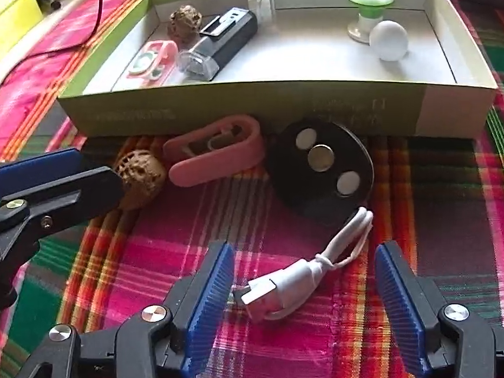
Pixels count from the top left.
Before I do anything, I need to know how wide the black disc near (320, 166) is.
around 4.6cm
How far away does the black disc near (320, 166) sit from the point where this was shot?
around 13.2cm
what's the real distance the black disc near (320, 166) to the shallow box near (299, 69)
around 9.4cm
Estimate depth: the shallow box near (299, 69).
around 20.4cm
